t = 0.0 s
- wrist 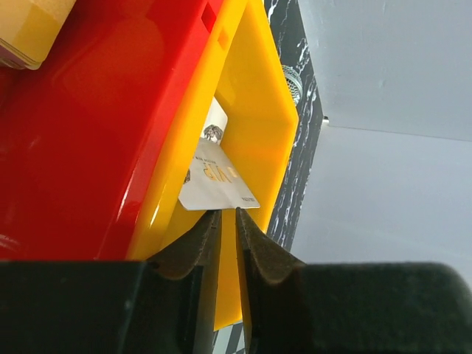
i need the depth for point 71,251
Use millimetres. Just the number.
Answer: 79
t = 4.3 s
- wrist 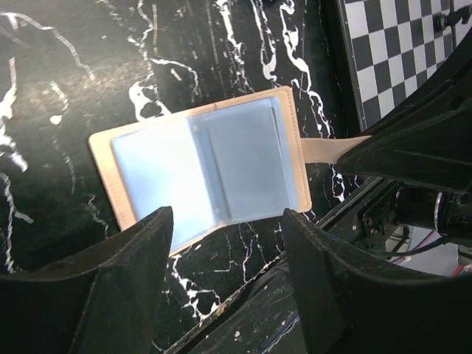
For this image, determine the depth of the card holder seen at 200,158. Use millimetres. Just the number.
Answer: 233
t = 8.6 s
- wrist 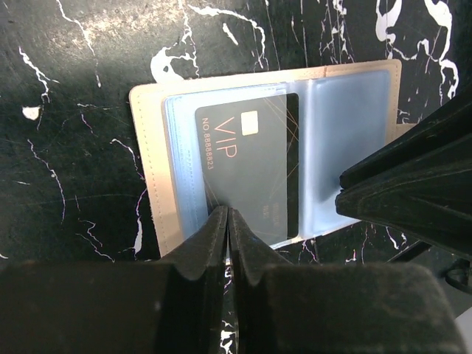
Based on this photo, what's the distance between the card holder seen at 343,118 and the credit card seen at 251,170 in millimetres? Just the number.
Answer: 63
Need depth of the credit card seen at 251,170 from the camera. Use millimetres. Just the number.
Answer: 152
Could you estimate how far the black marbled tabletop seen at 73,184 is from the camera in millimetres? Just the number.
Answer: 127
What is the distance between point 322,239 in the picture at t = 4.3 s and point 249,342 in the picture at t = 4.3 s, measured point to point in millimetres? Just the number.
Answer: 241
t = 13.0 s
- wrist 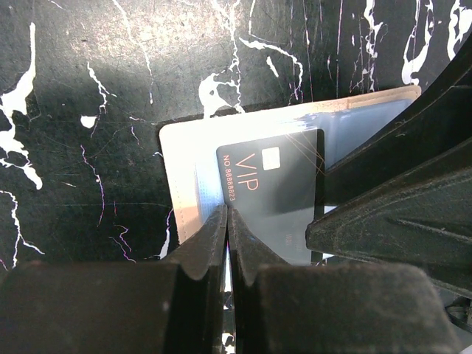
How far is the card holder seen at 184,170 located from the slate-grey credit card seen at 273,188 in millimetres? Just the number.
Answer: 48
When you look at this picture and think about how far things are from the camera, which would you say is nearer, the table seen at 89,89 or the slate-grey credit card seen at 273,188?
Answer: table
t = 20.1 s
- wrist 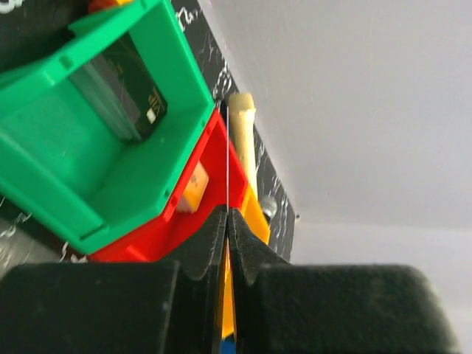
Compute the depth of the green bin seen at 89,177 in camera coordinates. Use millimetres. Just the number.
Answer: 249
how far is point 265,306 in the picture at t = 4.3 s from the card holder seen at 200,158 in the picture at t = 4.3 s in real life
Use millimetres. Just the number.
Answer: 175
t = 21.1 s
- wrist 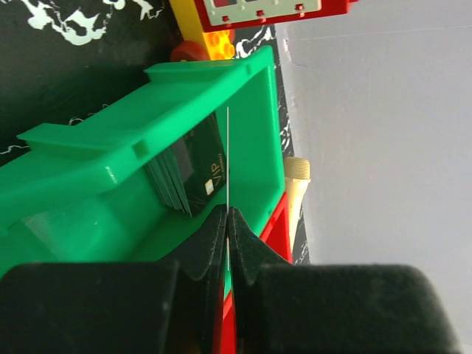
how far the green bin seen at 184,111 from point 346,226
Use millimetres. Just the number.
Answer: 599
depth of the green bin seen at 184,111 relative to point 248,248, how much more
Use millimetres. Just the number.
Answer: 29
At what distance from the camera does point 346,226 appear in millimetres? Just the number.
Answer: 635
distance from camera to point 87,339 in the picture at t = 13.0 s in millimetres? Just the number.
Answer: 29
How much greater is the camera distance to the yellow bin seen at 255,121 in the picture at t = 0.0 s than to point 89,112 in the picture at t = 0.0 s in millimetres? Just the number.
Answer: 111
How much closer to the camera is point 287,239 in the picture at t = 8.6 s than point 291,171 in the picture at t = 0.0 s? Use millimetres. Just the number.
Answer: 328
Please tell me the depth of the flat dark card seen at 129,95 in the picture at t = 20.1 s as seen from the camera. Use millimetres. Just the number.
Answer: 259
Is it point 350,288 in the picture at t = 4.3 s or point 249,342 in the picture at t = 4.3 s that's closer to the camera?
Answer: point 350,288 in the picture at t = 4.3 s
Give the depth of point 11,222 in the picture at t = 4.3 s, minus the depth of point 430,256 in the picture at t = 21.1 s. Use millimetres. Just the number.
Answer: -417
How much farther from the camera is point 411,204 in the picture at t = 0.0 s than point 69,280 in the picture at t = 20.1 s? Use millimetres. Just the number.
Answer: 555
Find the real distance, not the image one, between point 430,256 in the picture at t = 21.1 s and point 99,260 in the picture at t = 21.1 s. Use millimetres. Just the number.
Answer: 648
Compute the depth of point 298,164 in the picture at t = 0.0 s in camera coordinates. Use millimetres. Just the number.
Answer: 546
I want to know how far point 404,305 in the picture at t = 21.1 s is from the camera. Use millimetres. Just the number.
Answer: 31
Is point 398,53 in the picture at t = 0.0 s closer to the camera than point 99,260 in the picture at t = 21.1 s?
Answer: No.
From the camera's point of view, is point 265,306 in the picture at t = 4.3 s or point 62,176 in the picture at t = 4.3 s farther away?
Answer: point 265,306 in the picture at t = 4.3 s
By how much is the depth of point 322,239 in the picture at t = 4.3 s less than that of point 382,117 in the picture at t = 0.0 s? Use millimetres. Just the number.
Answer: 519
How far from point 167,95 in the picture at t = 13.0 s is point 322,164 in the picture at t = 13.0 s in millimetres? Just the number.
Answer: 89
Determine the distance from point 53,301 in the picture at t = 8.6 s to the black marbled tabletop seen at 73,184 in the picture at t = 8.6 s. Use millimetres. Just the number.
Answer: 109
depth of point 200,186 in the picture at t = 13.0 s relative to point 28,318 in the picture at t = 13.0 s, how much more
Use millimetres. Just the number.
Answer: 118
